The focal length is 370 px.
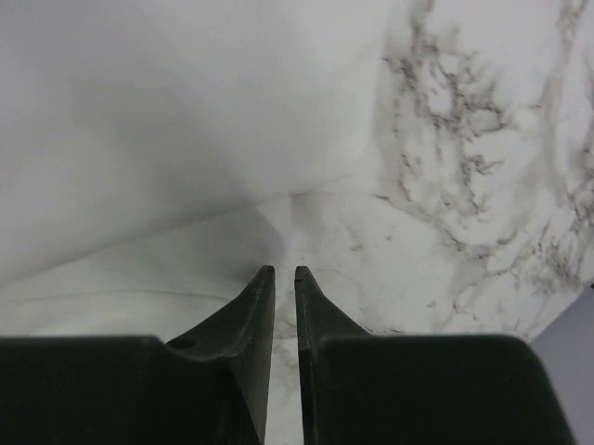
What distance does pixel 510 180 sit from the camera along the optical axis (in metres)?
0.227

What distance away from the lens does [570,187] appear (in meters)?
0.269

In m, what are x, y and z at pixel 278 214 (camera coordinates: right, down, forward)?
(-0.009, -0.004, 0.153)

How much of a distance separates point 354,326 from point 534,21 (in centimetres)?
17.8

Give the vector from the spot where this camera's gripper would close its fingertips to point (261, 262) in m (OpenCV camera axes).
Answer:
(-0.011, -0.003, 0.010)

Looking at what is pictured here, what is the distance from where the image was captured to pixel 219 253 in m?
0.147

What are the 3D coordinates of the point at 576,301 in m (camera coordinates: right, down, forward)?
(0.337, 0.094, 0.438)

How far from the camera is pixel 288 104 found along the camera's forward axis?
0.131m

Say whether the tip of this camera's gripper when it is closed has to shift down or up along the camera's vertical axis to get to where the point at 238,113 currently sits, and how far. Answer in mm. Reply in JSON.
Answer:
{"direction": "up", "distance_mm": 58}

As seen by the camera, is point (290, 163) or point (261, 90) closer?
point (261, 90)

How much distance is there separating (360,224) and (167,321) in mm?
100

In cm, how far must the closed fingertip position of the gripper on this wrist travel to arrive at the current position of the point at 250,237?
2.0

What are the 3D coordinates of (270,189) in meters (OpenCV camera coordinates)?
(-0.012, -0.014, 0.147)

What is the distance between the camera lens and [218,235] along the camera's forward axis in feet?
0.471

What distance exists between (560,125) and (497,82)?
0.077 meters

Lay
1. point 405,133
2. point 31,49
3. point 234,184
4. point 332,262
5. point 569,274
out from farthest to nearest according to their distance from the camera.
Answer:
point 569,274, point 332,262, point 405,133, point 234,184, point 31,49

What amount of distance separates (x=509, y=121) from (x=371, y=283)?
0.118 m

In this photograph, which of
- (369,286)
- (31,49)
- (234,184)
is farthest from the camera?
(369,286)

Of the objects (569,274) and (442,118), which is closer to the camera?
(442,118)

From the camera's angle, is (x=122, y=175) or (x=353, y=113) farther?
(x=353, y=113)

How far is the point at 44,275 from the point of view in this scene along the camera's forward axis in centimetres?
11.6

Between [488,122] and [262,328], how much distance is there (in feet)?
0.537

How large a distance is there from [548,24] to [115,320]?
237 mm

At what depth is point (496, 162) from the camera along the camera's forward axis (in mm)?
212

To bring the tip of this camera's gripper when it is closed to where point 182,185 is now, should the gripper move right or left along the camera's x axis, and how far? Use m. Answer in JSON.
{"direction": "left", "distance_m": 0.035}

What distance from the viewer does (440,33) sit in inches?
5.89

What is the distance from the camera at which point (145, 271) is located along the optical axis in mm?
133
